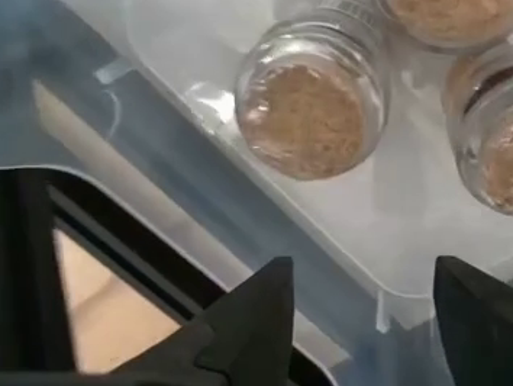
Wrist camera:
how wide would u say the brown spice jar at pixel (300,122) is

My estimate is 0.030m.

